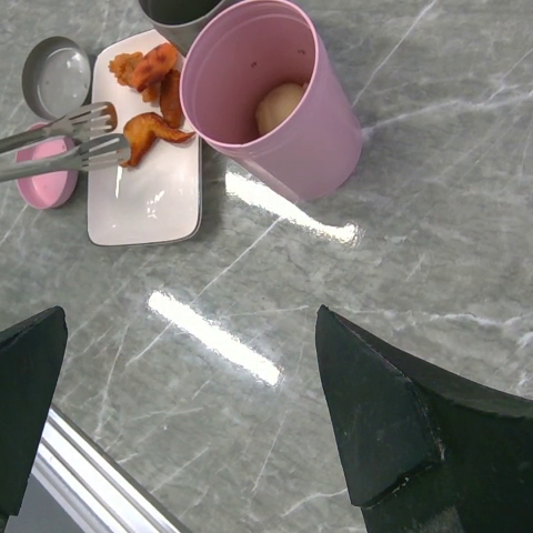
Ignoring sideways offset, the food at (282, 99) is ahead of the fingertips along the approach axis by 296 millimeters.
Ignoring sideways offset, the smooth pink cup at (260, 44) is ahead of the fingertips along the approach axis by 277 millimeters.
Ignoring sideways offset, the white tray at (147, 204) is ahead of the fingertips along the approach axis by 295 millimeters.
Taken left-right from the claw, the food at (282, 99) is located 76 millimeters right.
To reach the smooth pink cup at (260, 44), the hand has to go right.
